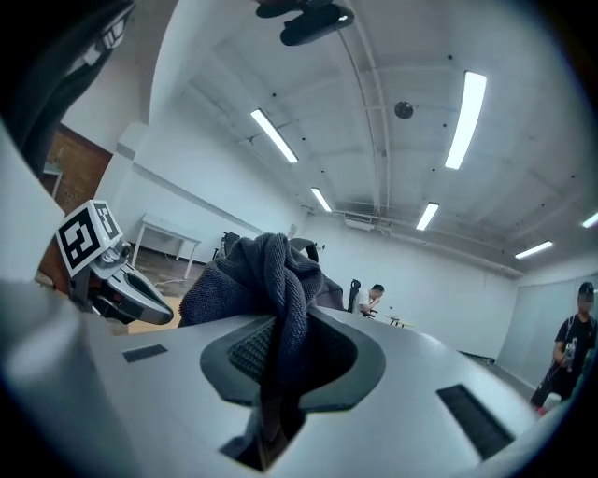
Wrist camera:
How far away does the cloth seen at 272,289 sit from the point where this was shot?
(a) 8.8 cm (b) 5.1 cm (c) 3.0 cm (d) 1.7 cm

a

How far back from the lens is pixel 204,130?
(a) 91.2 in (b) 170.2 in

a

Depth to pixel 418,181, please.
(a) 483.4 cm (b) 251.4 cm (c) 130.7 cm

b

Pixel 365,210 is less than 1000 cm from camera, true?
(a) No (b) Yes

b

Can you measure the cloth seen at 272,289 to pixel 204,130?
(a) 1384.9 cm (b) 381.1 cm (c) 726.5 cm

b

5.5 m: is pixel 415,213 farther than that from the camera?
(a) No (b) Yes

a

